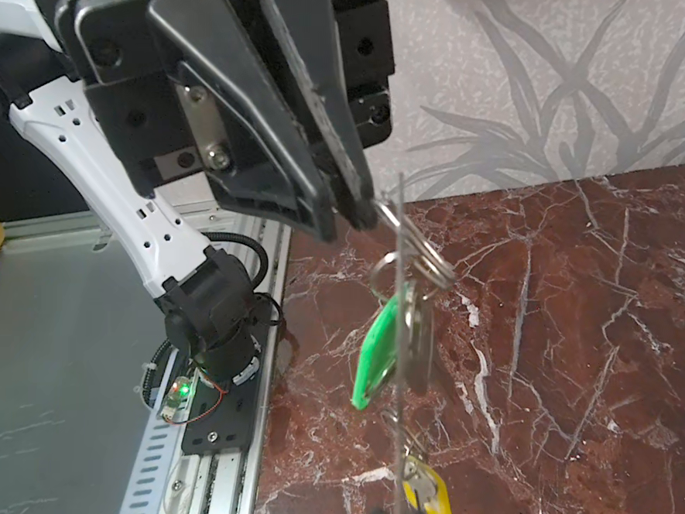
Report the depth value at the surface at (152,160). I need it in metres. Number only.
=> 0.190
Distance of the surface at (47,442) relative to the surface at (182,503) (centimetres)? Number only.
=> 18.8
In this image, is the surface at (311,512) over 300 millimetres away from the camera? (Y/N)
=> Y
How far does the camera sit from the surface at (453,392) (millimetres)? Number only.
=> 545
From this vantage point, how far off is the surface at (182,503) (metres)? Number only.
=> 0.524
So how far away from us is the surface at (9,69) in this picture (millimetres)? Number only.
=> 450
